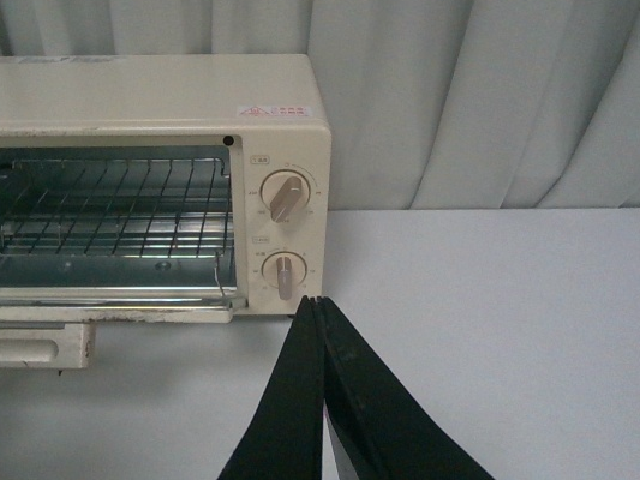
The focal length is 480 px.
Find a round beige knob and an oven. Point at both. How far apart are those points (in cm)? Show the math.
Round beige knob: at (286, 187), depth: about 34.5 cm
Oven: at (59, 196), depth: about 54.4 cm
Gap across the image: about 24.7 cm
Depth gap = 54.4 - 34.5 = 19.9 cm
Straight-line distance = sqrt(gap across the image^2 + depth gap^2) = sqrt(24.7^2 + 19.9^2) = 31.7 cm
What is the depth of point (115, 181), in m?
0.549
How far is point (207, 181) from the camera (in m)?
0.558
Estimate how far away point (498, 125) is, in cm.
52.4
